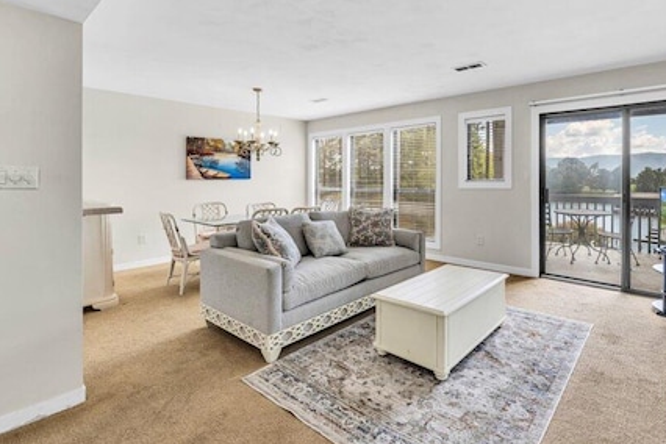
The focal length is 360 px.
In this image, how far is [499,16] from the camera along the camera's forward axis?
2303 mm

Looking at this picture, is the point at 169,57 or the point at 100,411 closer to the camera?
the point at 100,411

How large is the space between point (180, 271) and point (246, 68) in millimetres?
2832

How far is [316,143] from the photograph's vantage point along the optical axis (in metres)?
7.05

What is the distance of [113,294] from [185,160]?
2438mm

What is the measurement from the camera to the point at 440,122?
16.2 feet

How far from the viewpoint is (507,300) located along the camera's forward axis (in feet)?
11.5

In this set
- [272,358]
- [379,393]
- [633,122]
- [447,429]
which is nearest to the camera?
[447,429]

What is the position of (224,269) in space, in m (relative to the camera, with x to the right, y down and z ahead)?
(-0.77, 0.33, 3.02)

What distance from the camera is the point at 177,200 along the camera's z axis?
5864 mm

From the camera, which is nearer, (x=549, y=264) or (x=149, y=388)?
(x=149, y=388)

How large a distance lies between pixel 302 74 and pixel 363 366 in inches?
120

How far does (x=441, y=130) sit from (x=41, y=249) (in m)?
4.33

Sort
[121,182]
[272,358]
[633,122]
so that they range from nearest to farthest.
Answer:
1. [272,358]
2. [633,122]
3. [121,182]

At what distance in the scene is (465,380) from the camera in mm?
2229

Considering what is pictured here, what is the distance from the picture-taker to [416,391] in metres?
2.18

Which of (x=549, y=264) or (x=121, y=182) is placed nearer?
(x=549, y=264)

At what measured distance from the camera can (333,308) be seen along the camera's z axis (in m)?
3.05

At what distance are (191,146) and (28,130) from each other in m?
3.81

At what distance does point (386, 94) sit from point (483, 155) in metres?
1.57

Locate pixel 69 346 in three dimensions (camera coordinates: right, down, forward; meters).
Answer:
(-1.38, 0.64, 2.38)

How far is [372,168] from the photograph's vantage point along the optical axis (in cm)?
610

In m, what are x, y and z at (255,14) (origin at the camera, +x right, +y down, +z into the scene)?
(-0.53, -1.50, 2.60)
